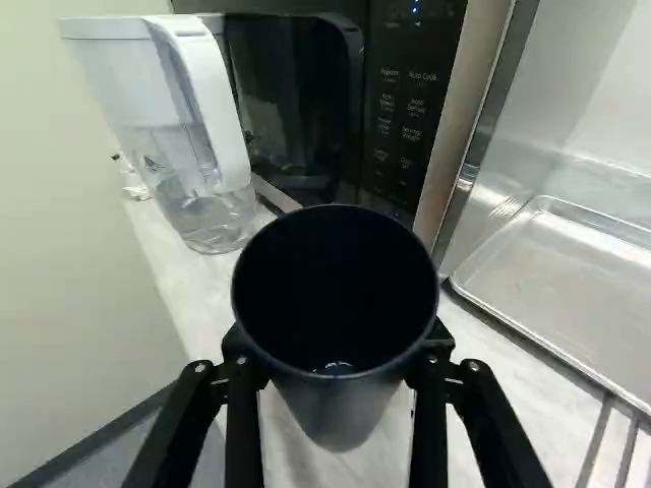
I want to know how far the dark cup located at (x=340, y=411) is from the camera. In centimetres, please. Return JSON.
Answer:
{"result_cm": 10.3}
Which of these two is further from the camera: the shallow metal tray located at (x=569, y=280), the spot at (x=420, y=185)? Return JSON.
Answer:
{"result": "shallow metal tray located at (x=569, y=280)"}
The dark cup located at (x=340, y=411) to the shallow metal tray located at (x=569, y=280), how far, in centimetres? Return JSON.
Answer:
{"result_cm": 33.8}
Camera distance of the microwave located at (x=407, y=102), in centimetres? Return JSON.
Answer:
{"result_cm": 15.6}
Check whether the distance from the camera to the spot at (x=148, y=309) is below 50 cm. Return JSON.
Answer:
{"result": false}
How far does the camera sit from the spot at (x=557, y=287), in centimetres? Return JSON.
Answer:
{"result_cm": 27.6}
